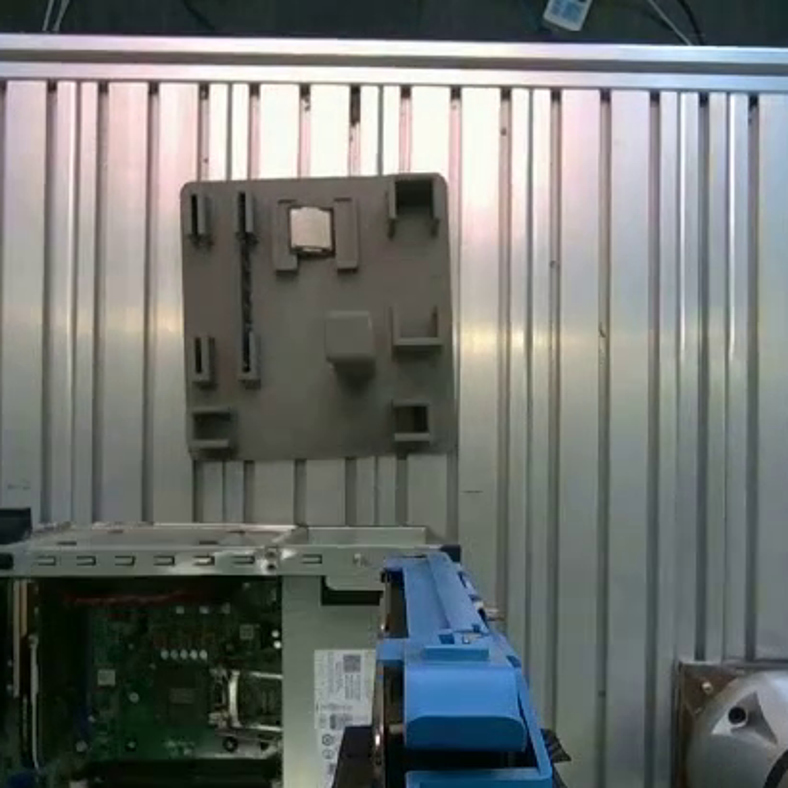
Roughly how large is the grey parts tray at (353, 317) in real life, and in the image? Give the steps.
Physical size: about 21.7 cm
Opposite edges: (312, 178), (322, 456)
Size in pixels = sqrt((322 - 312)^2 + (456 - 178)^2) = 278 px
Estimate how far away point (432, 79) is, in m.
0.599
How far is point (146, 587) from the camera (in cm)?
56.7
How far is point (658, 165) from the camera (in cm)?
60.3
